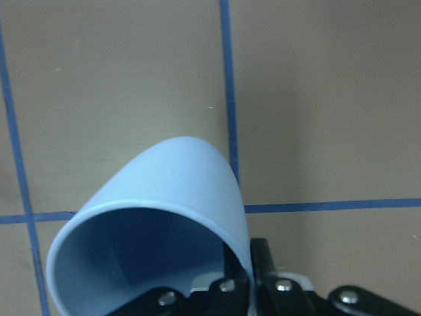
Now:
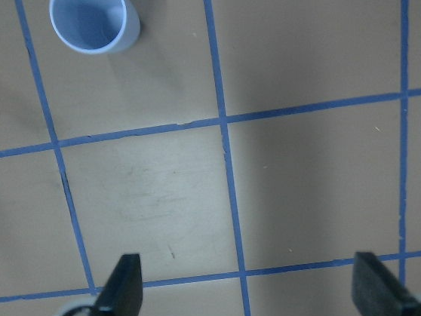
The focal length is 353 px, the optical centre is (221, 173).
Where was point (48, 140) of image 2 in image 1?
[21, 212]
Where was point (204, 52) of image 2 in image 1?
[222, 130]
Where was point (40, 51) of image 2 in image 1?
[23, 108]
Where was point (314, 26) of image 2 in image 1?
[353, 115]
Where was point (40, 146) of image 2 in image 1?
[10, 218]
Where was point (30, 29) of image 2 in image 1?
[14, 82]
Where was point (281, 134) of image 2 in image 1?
[302, 232]
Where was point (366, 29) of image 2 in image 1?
[412, 124]
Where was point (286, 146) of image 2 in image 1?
[306, 246]
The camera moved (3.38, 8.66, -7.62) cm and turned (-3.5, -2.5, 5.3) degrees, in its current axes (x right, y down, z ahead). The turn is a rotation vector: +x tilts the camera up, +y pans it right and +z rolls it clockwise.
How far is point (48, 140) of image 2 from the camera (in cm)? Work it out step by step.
Same point in image 1: (21, 212)
Lens distortion: small
Without the rotation = (21, 212) rotated by (3.5, 2.5, -5.3) degrees = (45, 207)
Parallax in y = 207 - 140 = 67 px
Pixels from centre = 207 - 173 = 34 px
Depth = (focal length · move down - pixels from centre · move ahead) / parallax = (353 · 8.66 - 34 · (-7.62)) / 67 = (3056.98 - (-259.08)) / 67 = 3316.06 / 67 = 49.5 cm
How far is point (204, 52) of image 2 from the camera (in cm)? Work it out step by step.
Same point in image 1: (222, 130)
Lens distortion: small
Without the rotation = (222, 130) rotated by (3.5, 2.5, -5.3) degrees = (232, 107)
Parallax in y = 107 - 52 = 55 px
Pixels from centre = 107 - 173 = -66 px
Depth = (focal length · move down - pixels from centre · move ahead) / parallax = (353 · 8.66 - (-66) · (-7.62)) / 55 = (3056.98 - 502.92) / 55 = 2554.06 / 55 = 46.4 cm
